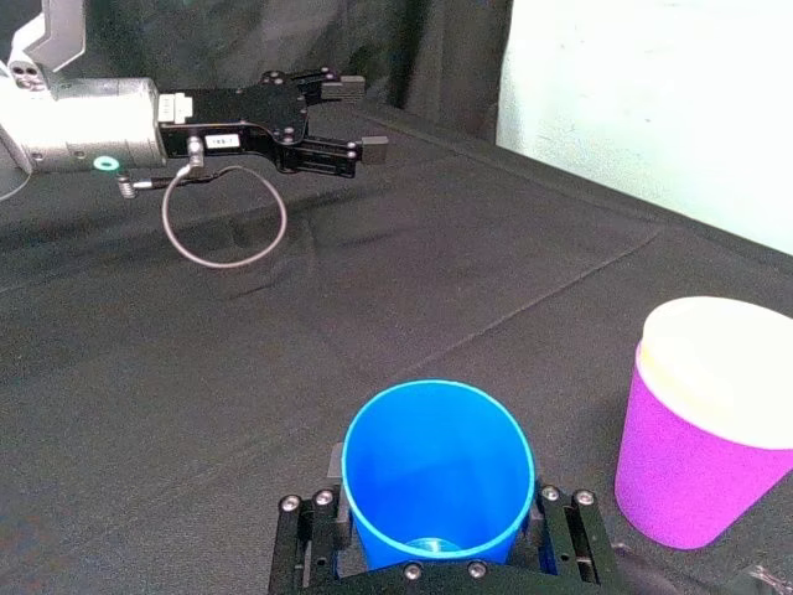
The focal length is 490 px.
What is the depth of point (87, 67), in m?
0.636
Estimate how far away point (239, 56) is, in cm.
69.5
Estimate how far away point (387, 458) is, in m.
0.180
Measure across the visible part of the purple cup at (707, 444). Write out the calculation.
Actual size ≈ 10.5 cm
Edges: (690, 550), (732, 300)
Size in the image = √((732 - 690)² + (550 - 300)²) = 254 px
